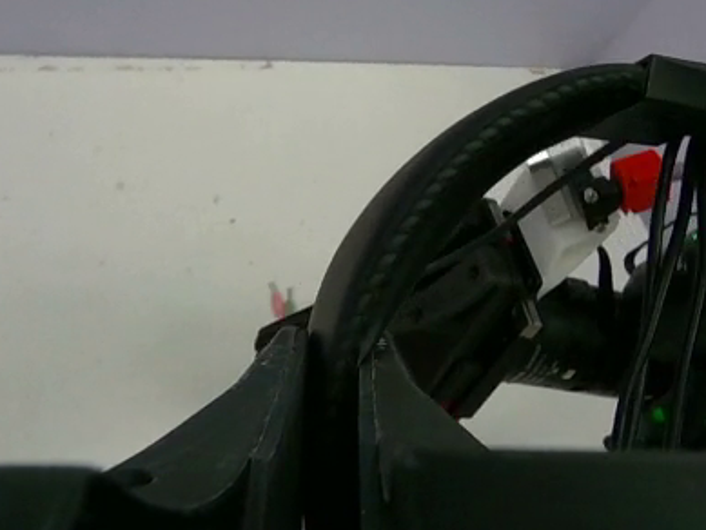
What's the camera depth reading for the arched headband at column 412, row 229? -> The distance from the camera to the arched headband at column 412, row 229 is 12.5 centimeters.
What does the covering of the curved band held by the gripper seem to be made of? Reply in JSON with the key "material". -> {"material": "leather or imitation leather"}
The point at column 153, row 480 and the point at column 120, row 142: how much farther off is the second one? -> From the viewpoint, the point at column 120, row 142 is farther than the point at column 153, row 480 by approximately 61.9 centimeters.
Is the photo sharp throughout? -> No, it looks somewhat soft and grainy, with the parts along the bottom edge out of focus.
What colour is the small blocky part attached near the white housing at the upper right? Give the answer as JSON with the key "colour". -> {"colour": "red"}
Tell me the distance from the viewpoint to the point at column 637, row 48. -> From the lens, the point at column 637, row 48 is about 93.9 centimeters away.
